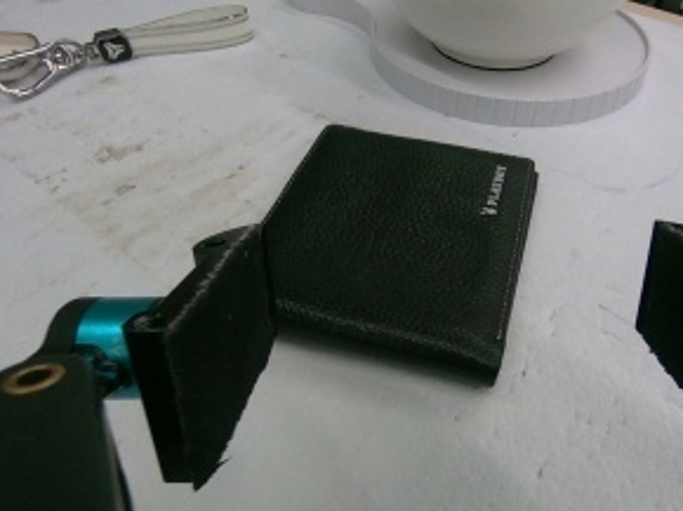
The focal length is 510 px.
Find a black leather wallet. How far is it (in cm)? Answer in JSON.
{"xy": [396, 217], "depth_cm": 19.3}
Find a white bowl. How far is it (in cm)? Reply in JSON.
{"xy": [498, 34], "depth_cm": 24.1}
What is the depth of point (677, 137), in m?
0.260
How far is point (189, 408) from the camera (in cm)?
7.6
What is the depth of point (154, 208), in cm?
21.8
